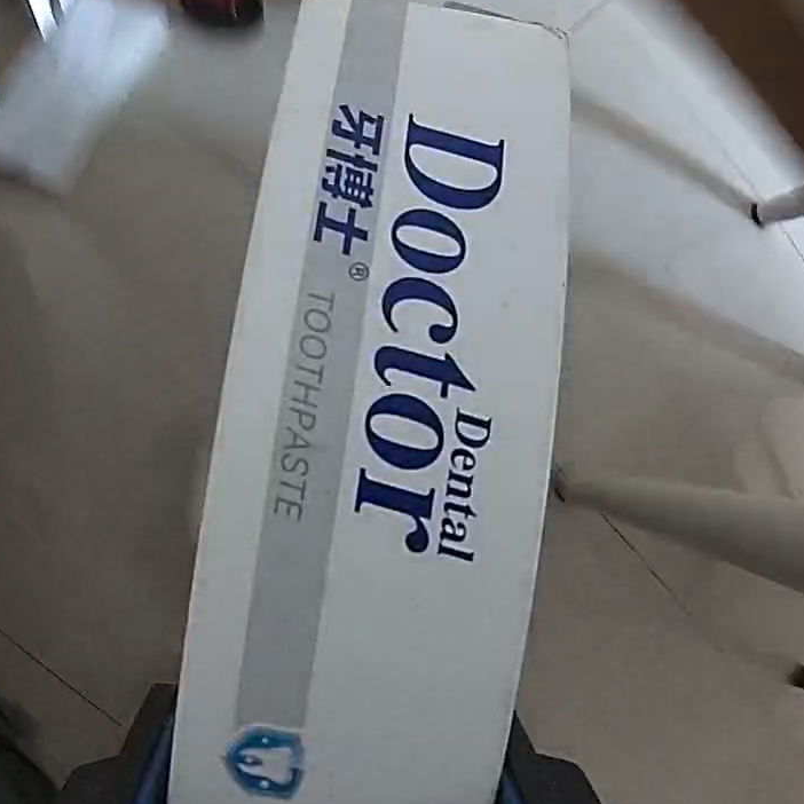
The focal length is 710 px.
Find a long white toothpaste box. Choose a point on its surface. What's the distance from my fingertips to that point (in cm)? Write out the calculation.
Where the fingertips would meet: at (316, 691), depth ≈ 13.1 cm
Long white toothpaste box: at (389, 395), depth ≈ 9.1 cm
Ahead = object depth - fingertip depth = 9.1 - 13.1 = -4.0 cm
Right of the fingertips ≈ 1.0 cm
Down from the fingertips ≈ -4.9 cm
Distance = √(ahead² + right² + down²) = √((-4.0)² + 1.0² + (-4.9)²) = 6.4 cm
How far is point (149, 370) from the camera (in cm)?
67.8
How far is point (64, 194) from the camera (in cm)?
63.7
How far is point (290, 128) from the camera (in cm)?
9.1
